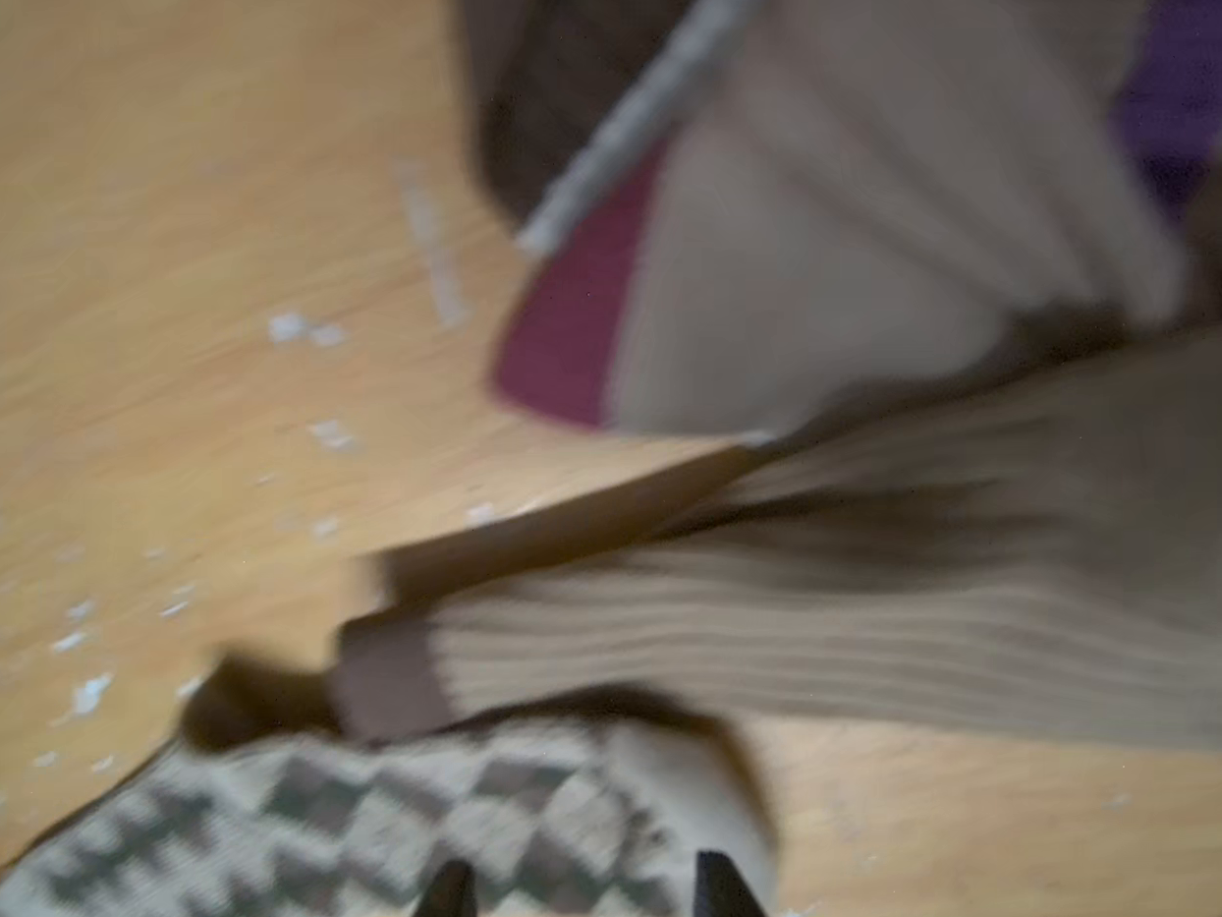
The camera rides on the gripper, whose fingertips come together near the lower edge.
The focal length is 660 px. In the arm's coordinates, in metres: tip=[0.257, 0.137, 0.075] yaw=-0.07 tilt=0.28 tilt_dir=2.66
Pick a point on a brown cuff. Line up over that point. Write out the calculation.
Brown cuff: pixel (383, 680)
Where the gripper would land: (635, 667)
Error right in the image ≈ -0.060 m
Error up in the image ≈ -0.011 m
Image right, in the arm's axes = (cos(yaw), sin(yaw)) = (cos(-0.07), sin(-0.07)) = (0.998, -0.070)
Image up, in the arm's axes = (-sin(yaw), cos(yaw)) = (0.070, 0.998)
Move = error right · image right + error up · image up = -0.060 · (0.998, -0.070) + (-0.011) · (0.070, 0.998) = (-0.061, -0.007) m
Target = tip + move = (0.257, 0.137) + (-0.061, -0.007) = (0.196, 0.130) m
Distance to move = √((-0.061)² + (-0.007)²) = 0.061 m
Lined up to begin with (within 0.02 m)? 0.061 ≥ 0.02, so no
